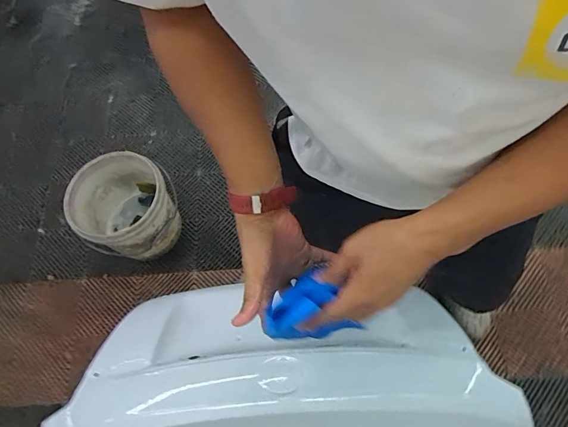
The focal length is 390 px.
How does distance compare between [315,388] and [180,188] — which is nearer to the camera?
[315,388]

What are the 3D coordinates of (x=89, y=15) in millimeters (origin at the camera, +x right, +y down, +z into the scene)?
(-972, -990, 1941)

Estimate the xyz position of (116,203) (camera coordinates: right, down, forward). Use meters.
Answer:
(-0.611, -0.038, 1.416)

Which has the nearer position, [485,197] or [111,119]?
[485,197]

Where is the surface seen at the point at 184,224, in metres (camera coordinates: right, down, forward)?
(-0.378, 0.042, 1.473)

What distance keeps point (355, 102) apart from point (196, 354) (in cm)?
79.9

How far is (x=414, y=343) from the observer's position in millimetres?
923

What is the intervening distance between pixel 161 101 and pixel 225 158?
1.442 meters

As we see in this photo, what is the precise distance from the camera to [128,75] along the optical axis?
180.7 cm

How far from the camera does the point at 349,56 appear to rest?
0.277 metres

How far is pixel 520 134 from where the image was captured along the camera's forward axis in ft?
1.089

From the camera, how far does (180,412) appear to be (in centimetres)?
84.4

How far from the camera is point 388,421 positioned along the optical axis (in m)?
1.114

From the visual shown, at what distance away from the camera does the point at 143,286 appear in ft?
4.552

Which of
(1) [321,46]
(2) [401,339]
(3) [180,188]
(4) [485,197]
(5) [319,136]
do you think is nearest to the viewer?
(1) [321,46]

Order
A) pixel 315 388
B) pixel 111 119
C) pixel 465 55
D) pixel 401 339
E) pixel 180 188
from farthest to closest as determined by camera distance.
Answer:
pixel 111 119
pixel 180 188
pixel 401 339
pixel 315 388
pixel 465 55

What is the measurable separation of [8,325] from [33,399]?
27.3 cm

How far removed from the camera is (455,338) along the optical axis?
3.105 feet

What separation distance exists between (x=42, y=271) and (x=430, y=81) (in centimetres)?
150.7

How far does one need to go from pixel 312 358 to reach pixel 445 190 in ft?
1.981

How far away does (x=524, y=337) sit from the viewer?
1.254m

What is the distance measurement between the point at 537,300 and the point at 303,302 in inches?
47.98

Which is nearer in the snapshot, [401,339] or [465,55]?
[465,55]
